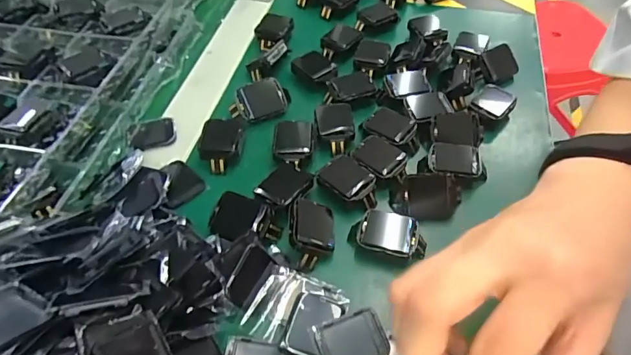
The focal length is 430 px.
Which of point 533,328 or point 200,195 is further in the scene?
point 200,195

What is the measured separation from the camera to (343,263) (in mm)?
296

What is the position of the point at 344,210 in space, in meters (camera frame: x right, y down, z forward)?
(0.023, 0.025, 0.320)

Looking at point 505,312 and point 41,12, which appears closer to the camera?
point 505,312

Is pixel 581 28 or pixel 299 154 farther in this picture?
pixel 581 28

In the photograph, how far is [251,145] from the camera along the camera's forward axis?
1.199 ft

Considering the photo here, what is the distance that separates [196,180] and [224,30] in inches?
8.12

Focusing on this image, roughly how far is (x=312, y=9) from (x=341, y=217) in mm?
280

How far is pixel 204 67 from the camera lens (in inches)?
17.24

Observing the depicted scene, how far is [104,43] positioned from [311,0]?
0.215m

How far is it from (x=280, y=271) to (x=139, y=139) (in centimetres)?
17.7

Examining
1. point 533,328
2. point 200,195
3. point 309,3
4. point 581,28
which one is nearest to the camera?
point 533,328

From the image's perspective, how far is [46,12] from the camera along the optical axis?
1.555 feet

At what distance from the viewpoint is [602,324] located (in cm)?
15.7

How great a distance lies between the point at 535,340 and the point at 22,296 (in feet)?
0.792

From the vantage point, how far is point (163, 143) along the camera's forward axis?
1.211 ft

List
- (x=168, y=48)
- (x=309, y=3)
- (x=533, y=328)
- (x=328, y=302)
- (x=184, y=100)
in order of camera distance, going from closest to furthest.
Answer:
(x=533, y=328), (x=328, y=302), (x=184, y=100), (x=168, y=48), (x=309, y=3)

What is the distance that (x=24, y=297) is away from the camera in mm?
228

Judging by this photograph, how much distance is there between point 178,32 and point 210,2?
9.7cm

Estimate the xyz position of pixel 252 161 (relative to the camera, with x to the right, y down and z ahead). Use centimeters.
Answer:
(-5.0, -1.3, 35.6)

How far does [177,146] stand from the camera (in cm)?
36.7

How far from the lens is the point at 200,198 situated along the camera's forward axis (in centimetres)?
33.3

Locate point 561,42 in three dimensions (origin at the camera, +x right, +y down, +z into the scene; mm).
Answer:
(578, -316, 956)
